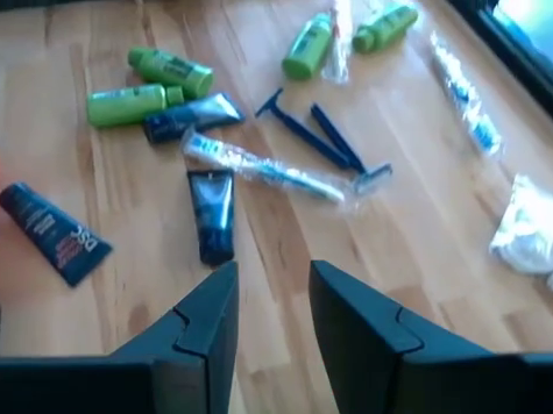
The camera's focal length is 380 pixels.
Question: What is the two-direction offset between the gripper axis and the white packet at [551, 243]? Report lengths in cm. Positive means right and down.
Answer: +25.2, +8.4

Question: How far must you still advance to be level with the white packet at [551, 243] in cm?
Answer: 19.2

